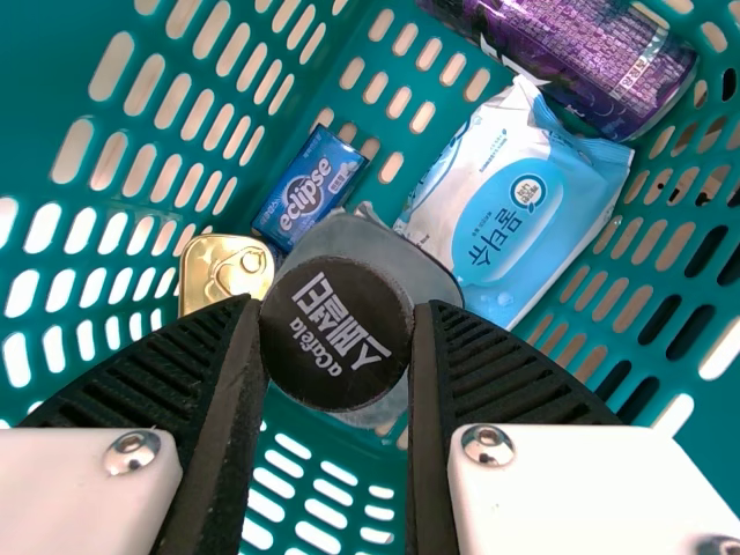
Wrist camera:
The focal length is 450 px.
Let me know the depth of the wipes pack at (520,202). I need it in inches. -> Roughly 9.9 inches.
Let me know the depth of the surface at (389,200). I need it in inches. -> Roughly 11.6 inches.
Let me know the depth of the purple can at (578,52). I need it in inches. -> Roughly 9.0 inches.
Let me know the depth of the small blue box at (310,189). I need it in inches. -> Roughly 10.8 inches.
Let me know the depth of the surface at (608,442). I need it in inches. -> Roughly 2.6 inches.
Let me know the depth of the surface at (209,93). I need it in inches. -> Roughly 8.2 inches.
